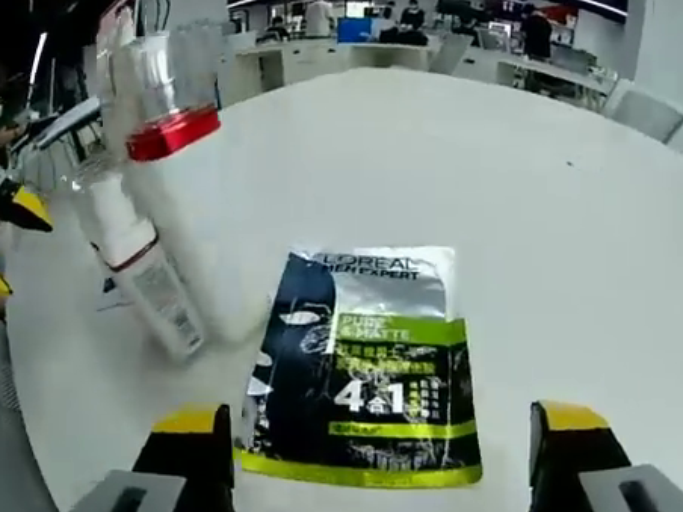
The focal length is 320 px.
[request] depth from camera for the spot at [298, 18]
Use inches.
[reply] 161.6 inches.
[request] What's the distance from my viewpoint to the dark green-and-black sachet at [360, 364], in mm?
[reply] 160 millimeters.
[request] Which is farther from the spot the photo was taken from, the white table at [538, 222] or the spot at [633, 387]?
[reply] The white table at [538, 222].
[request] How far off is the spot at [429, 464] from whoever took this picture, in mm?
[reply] 116 millimeters.
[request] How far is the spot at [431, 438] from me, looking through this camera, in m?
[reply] 0.125 meters.
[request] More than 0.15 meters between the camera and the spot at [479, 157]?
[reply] Yes.
